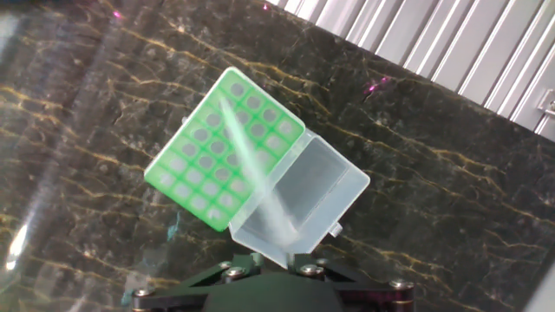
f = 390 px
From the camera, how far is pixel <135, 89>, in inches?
17.8 in.
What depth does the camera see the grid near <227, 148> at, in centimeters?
Looks like 34.2 cm.
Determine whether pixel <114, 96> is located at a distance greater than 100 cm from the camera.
no
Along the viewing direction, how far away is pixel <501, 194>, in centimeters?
Approximately 51.3 cm.
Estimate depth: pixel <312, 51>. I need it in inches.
18.2 in or so.
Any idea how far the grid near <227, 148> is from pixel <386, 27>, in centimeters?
Close to 25.6 cm.
